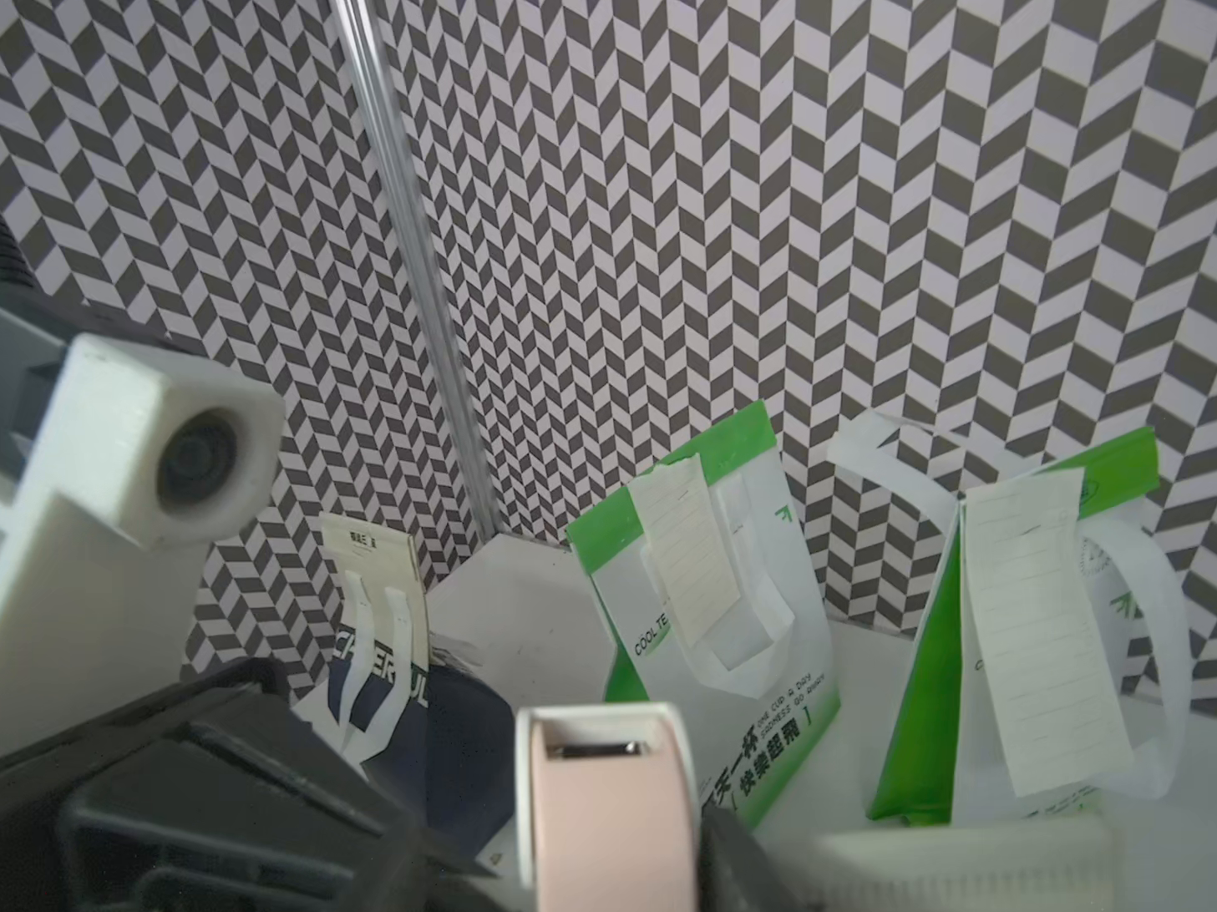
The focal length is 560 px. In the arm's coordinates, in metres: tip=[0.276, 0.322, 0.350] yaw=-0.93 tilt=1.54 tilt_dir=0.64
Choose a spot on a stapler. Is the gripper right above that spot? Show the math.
Stapler: at (611, 823)
Going straight down, the gripper lands at: (535, 843)
Offset right in the picture: about 0.014 m
Offset up in the picture: about -0.008 m, after correcting for the viewing angle (in raw pixels, the point is above the landing spot)
Picture right, in the arm's axes = (cos(yaw), sin(yaw)) = (cos(-0.93), sin(-0.93)) = (0.598, -0.802)
Picture up, in the arm's axes = (-sin(yaw), cos(yaw)) = (0.802, 0.598)
Move = offset right * picture right + offset up * picture up = 0.014 * (0.598, -0.802) + (-0.008) * (0.802, 0.598) = (0.002, -0.016) m
Target = tip + move = (0.276, 0.322) + (0.002, -0.016) = (0.278, 0.306) m
Length of the move = sqrt(0.002^2 + (-0.016)^2) = 0.016 m
Lined up (within 0.02 m)? 0.016 < 0.02, so yes
